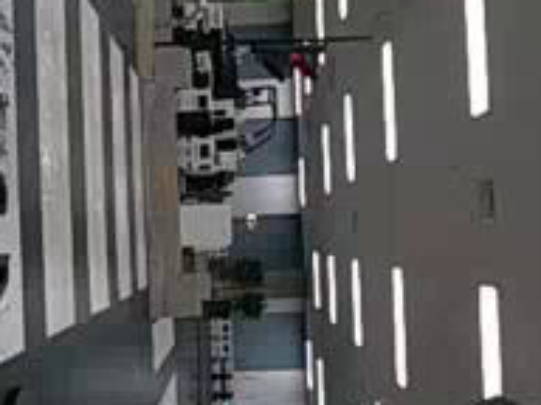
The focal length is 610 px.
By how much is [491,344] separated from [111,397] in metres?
2.685

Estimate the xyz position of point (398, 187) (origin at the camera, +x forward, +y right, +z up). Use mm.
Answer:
(6555, 1298, 153)

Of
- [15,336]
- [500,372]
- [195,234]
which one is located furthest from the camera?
[195,234]

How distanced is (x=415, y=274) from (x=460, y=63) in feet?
7.077

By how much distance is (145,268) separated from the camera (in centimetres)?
627.4

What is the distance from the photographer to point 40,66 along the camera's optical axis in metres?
3.198

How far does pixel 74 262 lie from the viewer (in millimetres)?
3667

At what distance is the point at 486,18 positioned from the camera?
14.027 ft

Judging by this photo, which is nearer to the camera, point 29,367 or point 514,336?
point 29,367

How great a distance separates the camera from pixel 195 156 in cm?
929.1

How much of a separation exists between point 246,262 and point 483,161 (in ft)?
24.985

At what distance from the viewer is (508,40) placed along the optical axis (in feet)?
12.915

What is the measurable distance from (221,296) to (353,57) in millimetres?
5141

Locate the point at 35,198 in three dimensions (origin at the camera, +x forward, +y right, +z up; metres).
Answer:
(3.014, -1.205, 0.023)

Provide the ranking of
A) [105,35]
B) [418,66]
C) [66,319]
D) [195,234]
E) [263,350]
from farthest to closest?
[263,350] > [195,234] > [418,66] > [105,35] > [66,319]

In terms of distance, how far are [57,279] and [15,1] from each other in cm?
147.4

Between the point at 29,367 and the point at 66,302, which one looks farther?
the point at 66,302

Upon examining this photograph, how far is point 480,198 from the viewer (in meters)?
4.390

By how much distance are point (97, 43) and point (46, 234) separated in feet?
6.473

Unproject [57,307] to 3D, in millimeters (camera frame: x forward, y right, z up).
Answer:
(3273, -1187, -588)

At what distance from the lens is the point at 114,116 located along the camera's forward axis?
5.078m

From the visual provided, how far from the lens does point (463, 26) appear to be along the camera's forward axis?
469.0 centimetres
